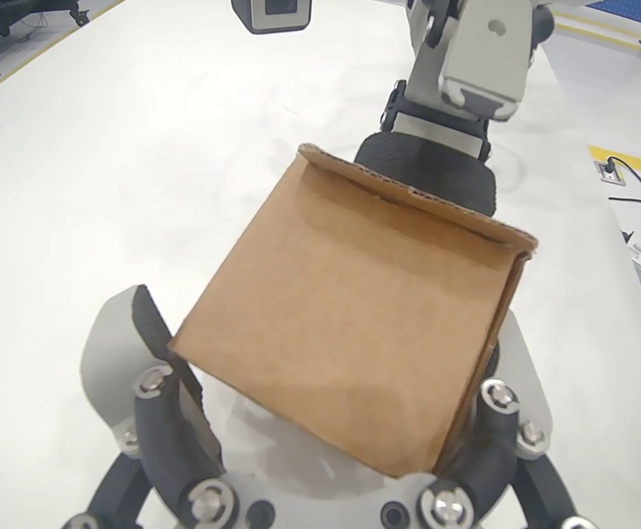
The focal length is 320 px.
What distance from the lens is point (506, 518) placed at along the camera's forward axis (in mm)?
126

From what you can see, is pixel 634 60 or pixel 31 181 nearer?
pixel 31 181

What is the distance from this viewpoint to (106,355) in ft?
0.268

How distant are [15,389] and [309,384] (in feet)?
0.548

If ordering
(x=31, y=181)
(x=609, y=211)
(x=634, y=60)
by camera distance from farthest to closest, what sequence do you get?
(x=634, y=60), (x=609, y=211), (x=31, y=181)

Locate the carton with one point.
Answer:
(352, 337)

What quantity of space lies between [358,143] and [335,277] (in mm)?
212

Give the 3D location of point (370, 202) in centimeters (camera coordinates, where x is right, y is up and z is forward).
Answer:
(1.8, 2.2, 11.4)

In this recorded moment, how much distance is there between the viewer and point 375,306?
0.317 ft

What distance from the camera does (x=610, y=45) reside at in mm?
2183

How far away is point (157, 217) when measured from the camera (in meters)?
0.220

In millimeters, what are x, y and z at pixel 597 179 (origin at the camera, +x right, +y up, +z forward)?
(259, 81, 282)

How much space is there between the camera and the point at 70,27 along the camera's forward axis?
191.0 cm

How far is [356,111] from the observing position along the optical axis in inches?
12.22

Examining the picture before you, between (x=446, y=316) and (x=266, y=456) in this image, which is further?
(x=266, y=456)

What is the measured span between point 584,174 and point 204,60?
0.399 m

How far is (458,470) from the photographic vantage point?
0.205 ft

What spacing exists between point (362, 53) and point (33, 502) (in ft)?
1.547
